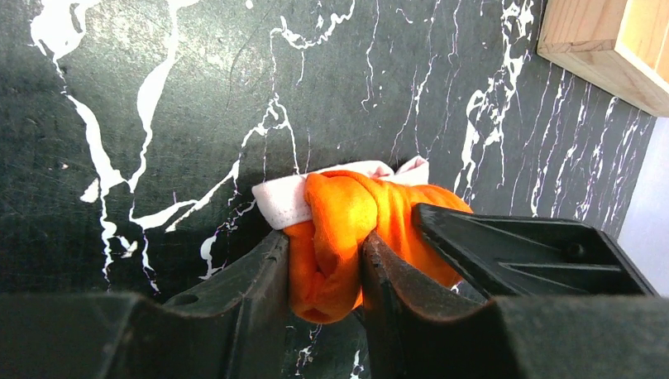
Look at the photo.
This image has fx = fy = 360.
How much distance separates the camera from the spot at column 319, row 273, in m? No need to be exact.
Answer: 0.13 m
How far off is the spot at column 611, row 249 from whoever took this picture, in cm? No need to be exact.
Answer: 14 cm
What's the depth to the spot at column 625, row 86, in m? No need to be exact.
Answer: 0.35 m
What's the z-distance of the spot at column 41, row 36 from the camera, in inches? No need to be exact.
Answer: 4 in
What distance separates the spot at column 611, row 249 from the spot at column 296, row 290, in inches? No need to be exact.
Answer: 5 in
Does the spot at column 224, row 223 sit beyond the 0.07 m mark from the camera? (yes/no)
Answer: yes
